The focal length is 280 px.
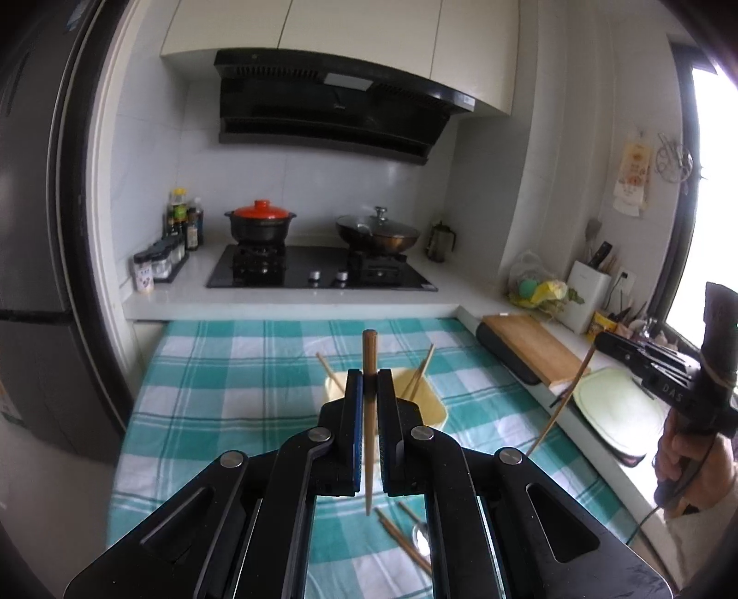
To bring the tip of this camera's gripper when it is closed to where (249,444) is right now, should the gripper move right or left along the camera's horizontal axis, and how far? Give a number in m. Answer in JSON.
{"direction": "left", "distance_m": 0.191}

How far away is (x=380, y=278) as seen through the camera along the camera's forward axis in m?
0.980

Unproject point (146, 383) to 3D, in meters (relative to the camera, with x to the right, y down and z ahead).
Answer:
(-0.454, 0.161, 0.443)

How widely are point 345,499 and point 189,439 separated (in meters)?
0.272

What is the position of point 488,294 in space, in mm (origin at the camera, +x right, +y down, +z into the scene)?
(468, -43, 1030)

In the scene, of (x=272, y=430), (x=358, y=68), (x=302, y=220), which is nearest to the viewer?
(x=272, y=430)

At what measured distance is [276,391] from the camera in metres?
0.521

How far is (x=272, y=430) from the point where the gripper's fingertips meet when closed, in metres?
0.391

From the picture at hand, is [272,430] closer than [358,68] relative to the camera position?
Yes

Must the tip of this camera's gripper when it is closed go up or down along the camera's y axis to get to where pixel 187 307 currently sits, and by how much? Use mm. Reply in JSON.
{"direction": "up", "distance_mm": 30}

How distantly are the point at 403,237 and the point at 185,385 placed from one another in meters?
0.784

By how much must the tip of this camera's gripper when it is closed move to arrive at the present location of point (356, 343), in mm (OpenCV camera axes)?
(-25, 61, 586)

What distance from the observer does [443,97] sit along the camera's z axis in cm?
76.2

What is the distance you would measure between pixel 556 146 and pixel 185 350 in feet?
4.644

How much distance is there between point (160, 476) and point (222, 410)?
0.179 metres

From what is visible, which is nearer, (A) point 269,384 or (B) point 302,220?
(A) point 269,384

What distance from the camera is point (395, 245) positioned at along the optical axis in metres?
0.954

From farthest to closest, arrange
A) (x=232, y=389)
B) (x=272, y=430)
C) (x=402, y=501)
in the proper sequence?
1. (x=232, y=389)
2. (x=272, y=430)
3. (x=402, y=501)

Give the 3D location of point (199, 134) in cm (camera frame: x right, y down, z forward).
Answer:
(-69.1, -70.4, 87.1)

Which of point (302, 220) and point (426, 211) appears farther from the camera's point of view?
point (426, 211)

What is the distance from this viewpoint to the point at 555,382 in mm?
545

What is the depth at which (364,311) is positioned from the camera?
806 mm

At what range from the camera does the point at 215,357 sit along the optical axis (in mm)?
568

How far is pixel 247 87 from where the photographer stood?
702mm

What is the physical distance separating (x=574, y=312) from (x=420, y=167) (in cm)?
93.8

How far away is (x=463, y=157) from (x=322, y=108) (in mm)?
693

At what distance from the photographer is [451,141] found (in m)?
1.206
